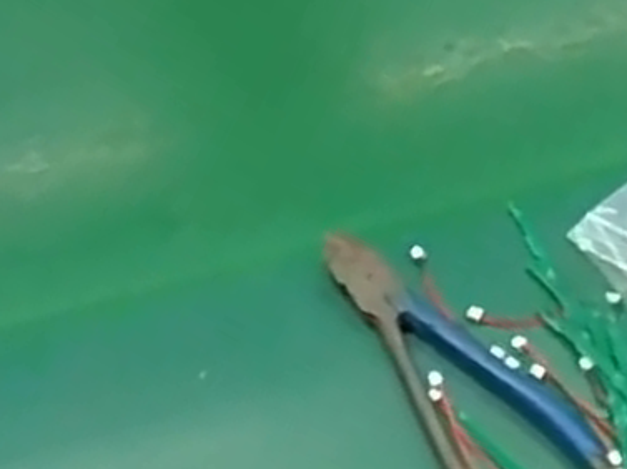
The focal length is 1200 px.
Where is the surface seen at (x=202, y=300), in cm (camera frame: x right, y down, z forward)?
(-4.2, 2.5, 46.3)

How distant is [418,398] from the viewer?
0.423 meters

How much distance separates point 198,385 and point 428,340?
0.276 ft

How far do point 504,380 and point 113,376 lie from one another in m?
0.141

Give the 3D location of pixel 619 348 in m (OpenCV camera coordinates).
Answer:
(0.109, 0.040, 0.426)

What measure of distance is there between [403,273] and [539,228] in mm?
57

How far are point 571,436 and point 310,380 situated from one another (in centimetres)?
9.3

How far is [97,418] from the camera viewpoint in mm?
436

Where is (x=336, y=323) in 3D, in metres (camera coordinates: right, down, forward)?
(0.009, 0.032, 0.443)

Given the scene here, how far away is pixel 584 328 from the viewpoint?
17.01 inches

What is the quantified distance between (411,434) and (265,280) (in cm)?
8.6

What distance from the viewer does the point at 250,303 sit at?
45.7cm

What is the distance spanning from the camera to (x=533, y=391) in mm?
422

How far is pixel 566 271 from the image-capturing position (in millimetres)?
446

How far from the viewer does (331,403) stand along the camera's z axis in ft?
1.397

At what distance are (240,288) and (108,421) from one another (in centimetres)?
7.0

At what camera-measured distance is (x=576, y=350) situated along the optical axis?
16.86 inches

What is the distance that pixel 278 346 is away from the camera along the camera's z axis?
443 mm
